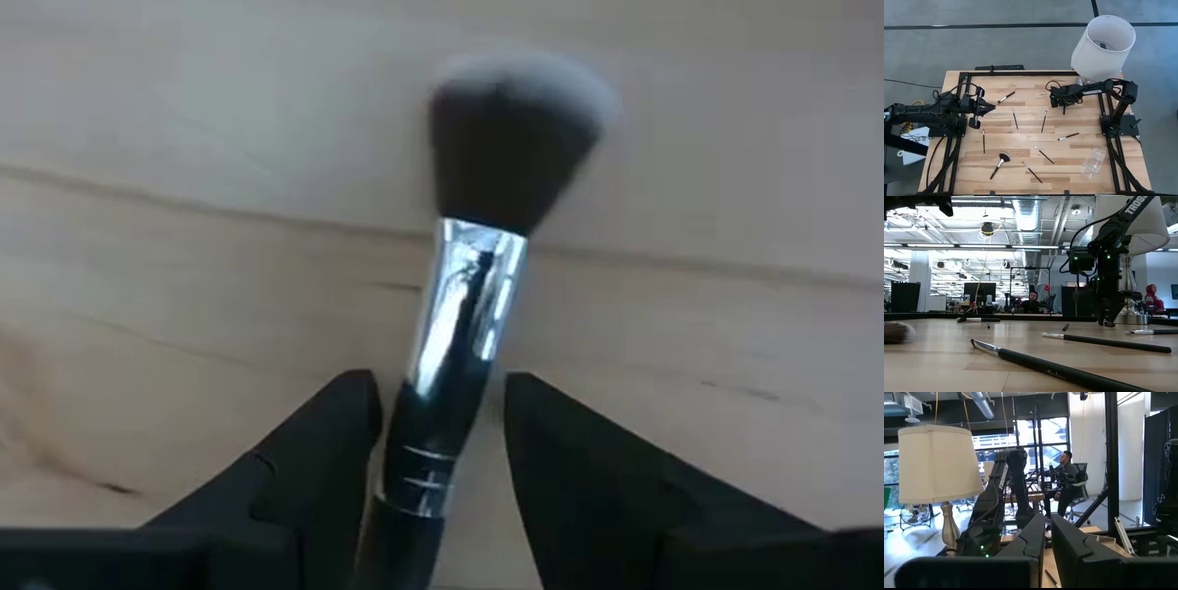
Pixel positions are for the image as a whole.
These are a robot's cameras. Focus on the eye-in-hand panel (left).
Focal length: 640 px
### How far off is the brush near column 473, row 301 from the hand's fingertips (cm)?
It measures 2.3 cm.

